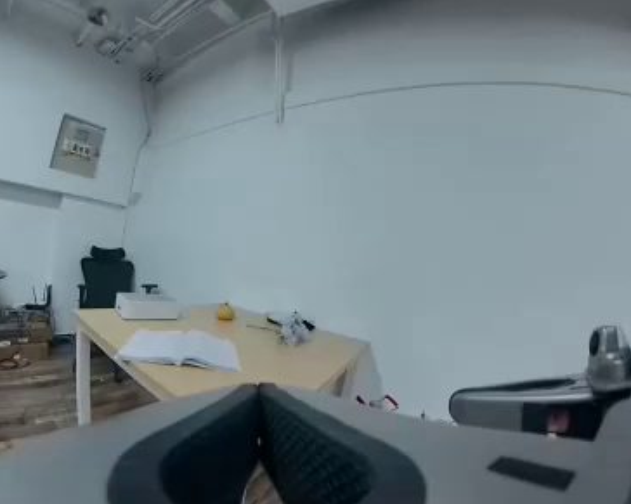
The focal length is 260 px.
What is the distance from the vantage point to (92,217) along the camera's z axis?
6.423 feet

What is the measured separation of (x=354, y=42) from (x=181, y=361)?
2.020 meters

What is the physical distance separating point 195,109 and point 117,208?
130.4 centimetres

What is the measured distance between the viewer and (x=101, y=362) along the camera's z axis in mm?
1618

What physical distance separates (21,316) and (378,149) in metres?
2.915

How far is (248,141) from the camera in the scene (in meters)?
1.757

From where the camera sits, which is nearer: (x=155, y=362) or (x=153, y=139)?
(x=155, y=362)

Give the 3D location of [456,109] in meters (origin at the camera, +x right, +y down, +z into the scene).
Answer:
(0.751, -0.716, 1.240)

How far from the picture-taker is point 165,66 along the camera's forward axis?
2173mm

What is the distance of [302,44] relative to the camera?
1.676m

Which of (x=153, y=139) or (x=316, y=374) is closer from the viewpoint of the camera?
(x=316, y=374)

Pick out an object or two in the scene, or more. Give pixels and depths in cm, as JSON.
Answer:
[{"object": "book", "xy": [184, 352], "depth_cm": 67.2}]

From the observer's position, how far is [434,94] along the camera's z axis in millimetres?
1289

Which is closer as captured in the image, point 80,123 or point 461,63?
point 461,63

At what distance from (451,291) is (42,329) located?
295.7 centimetres

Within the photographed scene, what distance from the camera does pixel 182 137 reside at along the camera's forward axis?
2.084m

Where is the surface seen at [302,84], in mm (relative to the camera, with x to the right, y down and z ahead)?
(-44, -1146, 1633)

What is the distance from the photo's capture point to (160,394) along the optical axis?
50.5 centimetres
